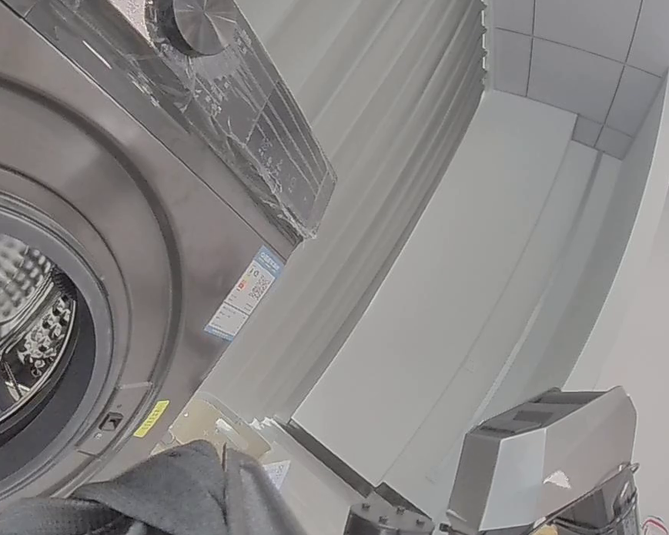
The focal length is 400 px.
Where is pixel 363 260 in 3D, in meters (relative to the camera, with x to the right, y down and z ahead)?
(0.159, -0.036, 2.207)

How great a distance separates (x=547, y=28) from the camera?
2.21 meters

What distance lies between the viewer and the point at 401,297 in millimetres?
2622

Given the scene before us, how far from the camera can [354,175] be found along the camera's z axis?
1668 mm

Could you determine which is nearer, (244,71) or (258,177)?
(244,71)

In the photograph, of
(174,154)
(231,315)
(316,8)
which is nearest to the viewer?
(174,154)

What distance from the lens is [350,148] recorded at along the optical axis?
5.075 feet

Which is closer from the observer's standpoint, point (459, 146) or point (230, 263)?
point (230, 263)

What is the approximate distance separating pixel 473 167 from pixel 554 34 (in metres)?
1.02

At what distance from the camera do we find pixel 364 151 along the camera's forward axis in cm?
165.2

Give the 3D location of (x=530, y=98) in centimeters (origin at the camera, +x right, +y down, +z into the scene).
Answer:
(153.2, -122.0, 287.1)

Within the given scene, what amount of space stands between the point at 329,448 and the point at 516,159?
228.3 centimetres

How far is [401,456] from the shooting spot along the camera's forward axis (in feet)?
7.98

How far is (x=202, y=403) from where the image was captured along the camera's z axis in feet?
3.44

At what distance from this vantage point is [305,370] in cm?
230.0

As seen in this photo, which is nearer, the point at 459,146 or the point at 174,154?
the point at 174,154

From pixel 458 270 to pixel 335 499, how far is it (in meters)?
1.55

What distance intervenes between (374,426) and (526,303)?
1215 millimetres

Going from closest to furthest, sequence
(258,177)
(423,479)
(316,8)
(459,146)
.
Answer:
(258,177) → (316,8) → (423,479) → (459,146)

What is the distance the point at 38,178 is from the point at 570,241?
10.046 ft

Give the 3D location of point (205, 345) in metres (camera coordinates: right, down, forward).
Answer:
(-0.135, 0.086, 0.413)

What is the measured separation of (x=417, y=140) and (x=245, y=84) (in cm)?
196.2

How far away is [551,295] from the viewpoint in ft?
8.62
